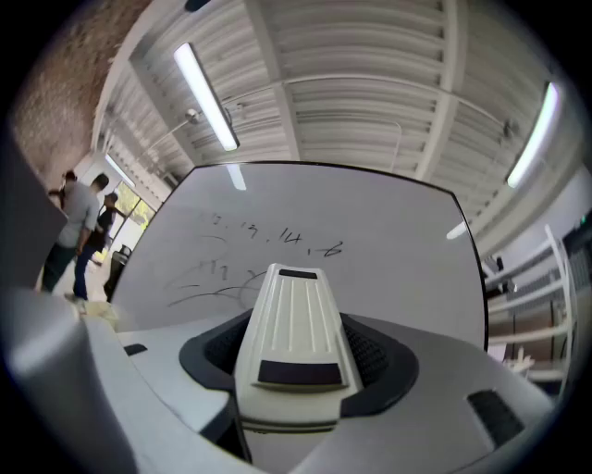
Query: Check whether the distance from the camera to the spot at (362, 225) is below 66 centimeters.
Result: yes
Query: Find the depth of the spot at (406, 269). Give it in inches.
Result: 9.7 inches
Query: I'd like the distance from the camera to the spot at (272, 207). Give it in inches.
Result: 14.4 inches
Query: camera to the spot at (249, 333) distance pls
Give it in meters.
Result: 0.064 meters
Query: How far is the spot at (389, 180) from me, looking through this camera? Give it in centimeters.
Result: 39.5 centimeters
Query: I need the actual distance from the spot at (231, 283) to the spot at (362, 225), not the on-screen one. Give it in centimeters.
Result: 31.8 centimeters
